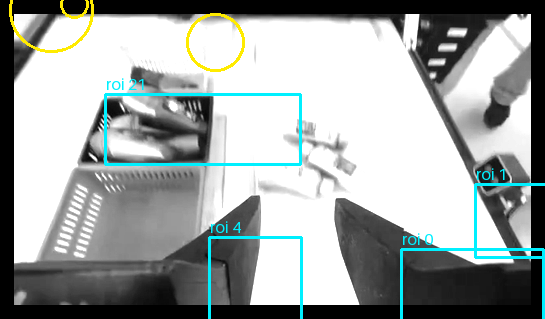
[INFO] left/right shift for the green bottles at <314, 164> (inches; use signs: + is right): 1.8
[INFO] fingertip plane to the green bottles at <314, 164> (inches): 9.6
